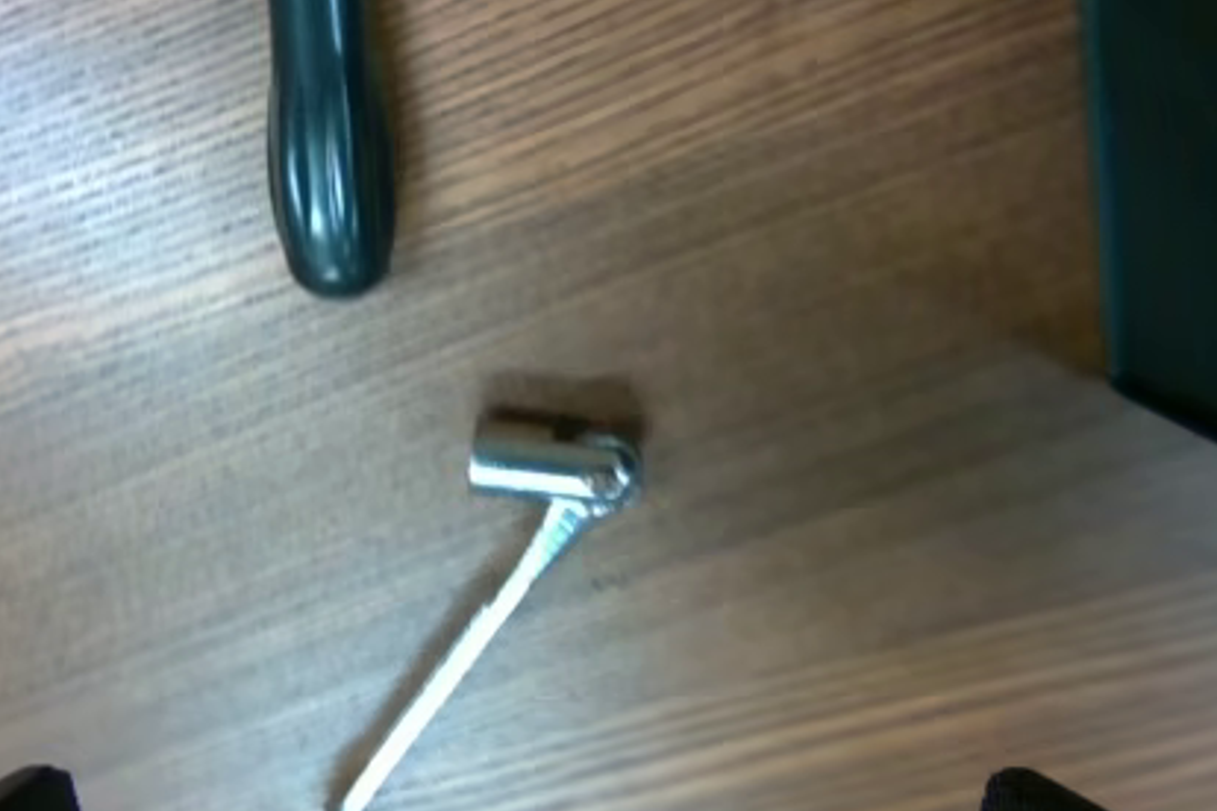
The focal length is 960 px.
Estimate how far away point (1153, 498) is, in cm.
20.3
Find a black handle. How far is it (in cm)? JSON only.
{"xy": [330, 133], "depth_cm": 16.2}
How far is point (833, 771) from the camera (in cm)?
23.1
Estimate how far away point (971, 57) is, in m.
0.173
